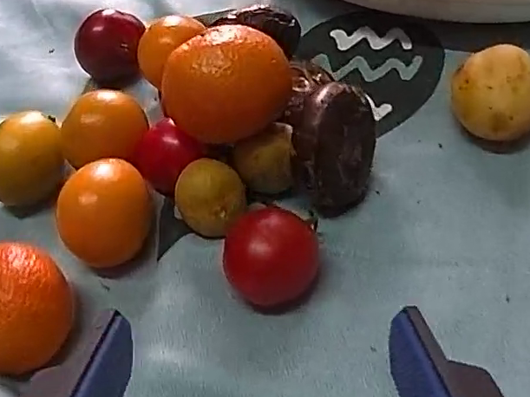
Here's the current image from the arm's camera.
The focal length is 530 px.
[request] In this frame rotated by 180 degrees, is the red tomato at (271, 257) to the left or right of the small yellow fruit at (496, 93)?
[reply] right
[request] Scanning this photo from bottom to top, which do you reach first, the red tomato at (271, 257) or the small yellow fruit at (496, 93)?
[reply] the red tomato
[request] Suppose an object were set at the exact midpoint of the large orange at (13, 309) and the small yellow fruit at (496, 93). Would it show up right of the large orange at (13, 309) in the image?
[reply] yes
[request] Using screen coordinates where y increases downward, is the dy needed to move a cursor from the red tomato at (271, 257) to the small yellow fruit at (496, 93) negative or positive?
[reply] negative
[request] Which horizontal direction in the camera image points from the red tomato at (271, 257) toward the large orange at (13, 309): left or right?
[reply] left
